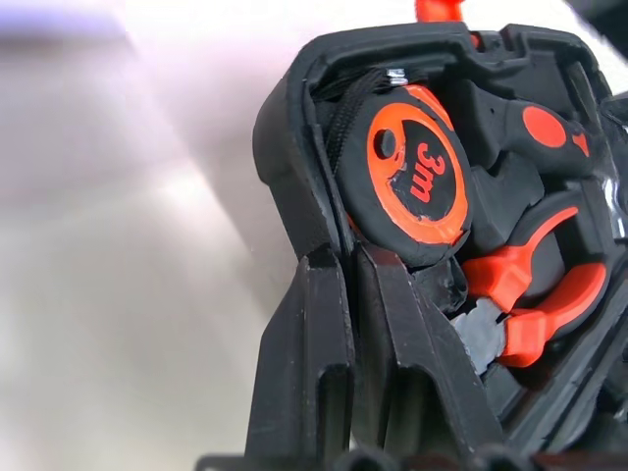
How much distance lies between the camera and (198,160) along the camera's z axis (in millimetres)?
141

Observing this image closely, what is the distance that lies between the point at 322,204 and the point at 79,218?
0.08 meters

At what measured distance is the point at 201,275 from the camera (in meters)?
0.12

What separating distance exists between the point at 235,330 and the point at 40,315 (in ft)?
0.17

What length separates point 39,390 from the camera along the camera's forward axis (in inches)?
3.80

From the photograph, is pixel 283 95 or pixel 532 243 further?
pixel 532 243

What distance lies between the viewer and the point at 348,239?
0.308ft

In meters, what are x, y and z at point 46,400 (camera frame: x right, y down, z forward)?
(-0.067, 0.041, 0.096)

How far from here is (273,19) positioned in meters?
0.21

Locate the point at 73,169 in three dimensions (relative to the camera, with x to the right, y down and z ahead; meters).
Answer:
(-0.077, -0.022, 0.123)

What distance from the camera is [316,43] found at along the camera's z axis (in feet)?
0.35

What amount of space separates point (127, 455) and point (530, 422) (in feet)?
0.40

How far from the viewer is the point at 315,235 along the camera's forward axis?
0.10 m

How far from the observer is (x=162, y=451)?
10.1cm

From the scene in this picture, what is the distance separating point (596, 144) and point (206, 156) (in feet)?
0.62

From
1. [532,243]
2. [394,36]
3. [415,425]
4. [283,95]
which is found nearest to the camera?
[415,425]

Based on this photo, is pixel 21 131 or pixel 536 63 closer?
pixel 21 131

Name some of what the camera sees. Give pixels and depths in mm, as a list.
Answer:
- pliers [527,334]: 135 mm
- tape measure [417,177]: 116 mm
